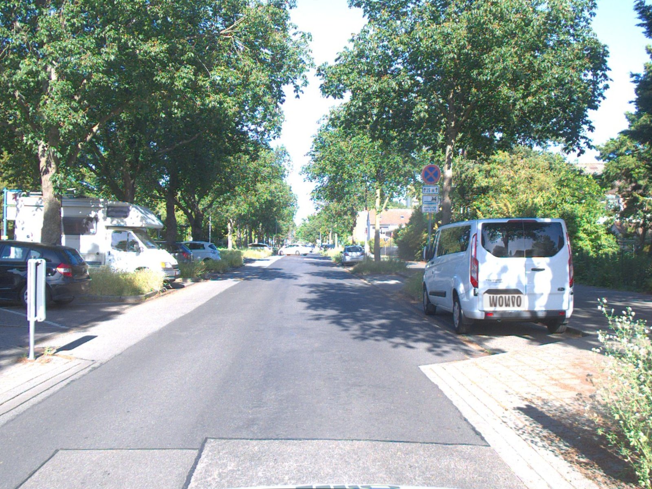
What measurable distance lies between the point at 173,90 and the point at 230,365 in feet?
38.6

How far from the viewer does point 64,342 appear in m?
10.4

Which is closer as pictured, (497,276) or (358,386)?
(358,386)

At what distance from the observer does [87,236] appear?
71.0 feet

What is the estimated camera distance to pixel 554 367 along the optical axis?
327 inches

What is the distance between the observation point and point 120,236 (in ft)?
73.0

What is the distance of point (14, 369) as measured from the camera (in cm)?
802

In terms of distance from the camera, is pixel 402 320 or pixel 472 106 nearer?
pixel 402 320

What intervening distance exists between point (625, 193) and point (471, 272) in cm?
2782

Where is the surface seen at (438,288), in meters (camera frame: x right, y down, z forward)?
(2.37, 0.89, 13.97)

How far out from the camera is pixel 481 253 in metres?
11.3

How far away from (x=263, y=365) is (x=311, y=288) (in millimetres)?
14925

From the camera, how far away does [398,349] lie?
10.0 meters

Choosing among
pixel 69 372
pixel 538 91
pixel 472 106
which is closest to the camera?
pixel 69 372

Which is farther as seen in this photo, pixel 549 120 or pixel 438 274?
pixel 549 120

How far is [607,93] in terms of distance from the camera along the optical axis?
804 inches

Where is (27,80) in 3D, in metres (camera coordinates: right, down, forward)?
(-7.13, -3.73, 15.56)

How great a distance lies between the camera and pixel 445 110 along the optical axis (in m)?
23.8

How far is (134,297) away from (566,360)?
1185 centimetres

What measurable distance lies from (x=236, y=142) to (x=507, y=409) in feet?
76.9

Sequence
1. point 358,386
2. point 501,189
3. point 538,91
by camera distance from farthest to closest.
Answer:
point 501,189 → point 538,91 → point 358,386

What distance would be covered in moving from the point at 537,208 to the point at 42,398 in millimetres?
27781

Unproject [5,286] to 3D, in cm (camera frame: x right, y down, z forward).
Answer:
(-696, 88, 1418)
